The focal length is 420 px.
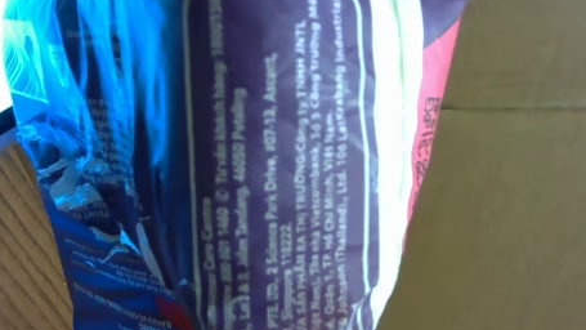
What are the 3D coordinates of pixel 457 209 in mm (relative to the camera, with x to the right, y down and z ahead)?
(104, 28, 265)

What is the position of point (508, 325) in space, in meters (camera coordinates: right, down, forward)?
(0.166, 0.123, 0.325)

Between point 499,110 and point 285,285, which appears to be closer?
point 285,285

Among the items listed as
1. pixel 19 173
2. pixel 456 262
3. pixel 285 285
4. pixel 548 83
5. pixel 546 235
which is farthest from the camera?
pixel 456 262

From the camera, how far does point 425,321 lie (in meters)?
0.33

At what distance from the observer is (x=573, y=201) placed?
25.2 centimetres

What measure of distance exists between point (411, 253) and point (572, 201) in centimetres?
10.4

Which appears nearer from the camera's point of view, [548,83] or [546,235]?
[548,83]

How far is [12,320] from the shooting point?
24.0 cm

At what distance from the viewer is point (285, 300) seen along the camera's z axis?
6.2cm

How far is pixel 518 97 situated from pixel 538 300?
17.2 centimetres

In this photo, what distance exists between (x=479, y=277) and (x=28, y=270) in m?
0.29

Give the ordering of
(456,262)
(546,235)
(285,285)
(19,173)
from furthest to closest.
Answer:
(456,262), (546,235), (19,173), (285,285)

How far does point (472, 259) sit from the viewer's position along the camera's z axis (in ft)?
0.95

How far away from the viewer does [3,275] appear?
9.21 inches

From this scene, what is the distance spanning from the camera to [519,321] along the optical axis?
32.2 centimetres

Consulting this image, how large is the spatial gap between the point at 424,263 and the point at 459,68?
5.66 inches

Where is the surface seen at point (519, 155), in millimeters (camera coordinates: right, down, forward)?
(129, -6, 237)

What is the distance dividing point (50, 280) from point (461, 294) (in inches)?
11.15

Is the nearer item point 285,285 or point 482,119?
point 285,285

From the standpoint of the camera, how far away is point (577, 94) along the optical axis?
21.3cm

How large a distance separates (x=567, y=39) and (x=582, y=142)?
2.49 inches

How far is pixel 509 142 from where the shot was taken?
0.23 metres
